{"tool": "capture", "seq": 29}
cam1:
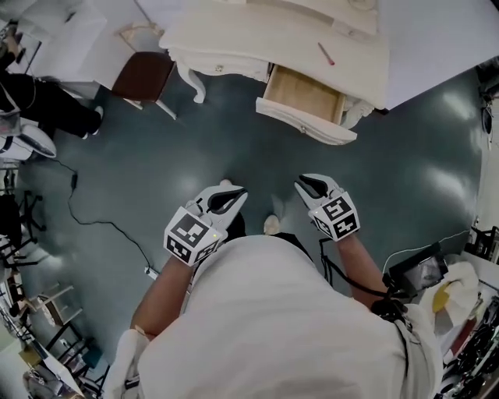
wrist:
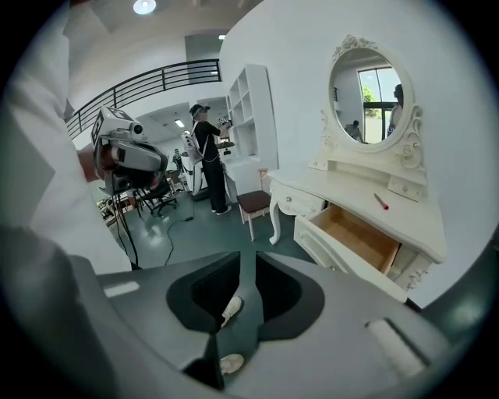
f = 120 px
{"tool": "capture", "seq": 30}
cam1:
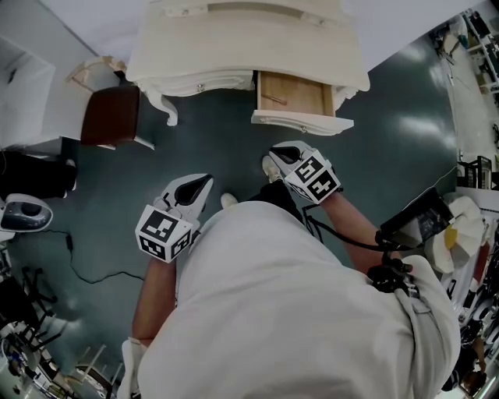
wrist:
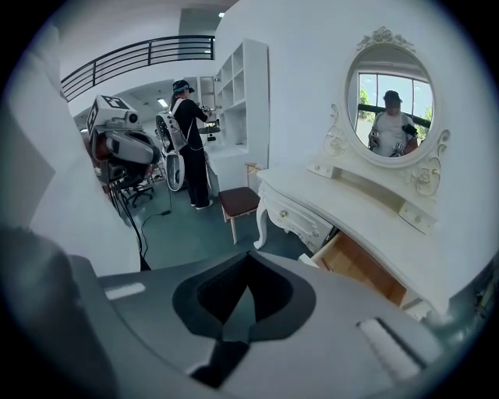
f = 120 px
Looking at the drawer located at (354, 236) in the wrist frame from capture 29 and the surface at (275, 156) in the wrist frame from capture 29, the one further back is the surface at (275, 156) in the wrist frame from capture 29.
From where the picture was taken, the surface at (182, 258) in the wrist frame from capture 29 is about 4 ft away.
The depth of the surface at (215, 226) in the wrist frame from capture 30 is 5 ft.
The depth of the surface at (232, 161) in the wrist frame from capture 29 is 6 ft.
